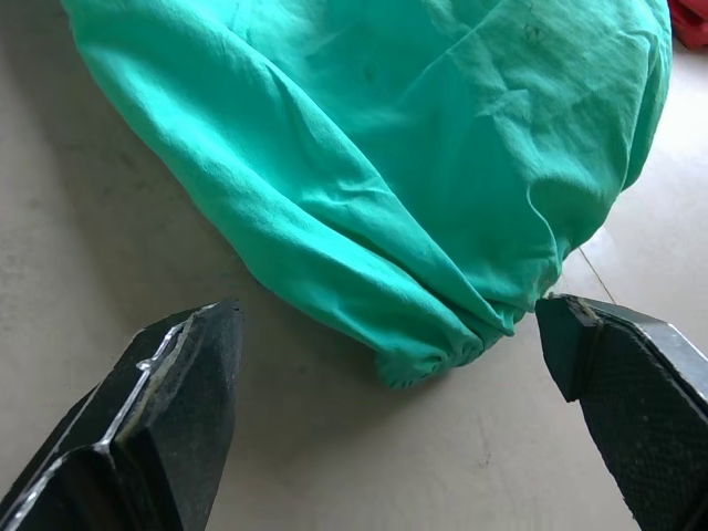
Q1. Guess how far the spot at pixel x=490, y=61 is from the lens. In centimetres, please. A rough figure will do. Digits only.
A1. 15

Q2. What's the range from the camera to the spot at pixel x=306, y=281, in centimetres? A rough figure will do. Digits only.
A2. 13

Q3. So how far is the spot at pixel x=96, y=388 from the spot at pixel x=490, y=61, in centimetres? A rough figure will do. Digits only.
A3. 15

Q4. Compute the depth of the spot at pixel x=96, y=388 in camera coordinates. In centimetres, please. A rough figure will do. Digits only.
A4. 6

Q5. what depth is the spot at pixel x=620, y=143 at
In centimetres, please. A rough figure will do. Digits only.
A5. 16

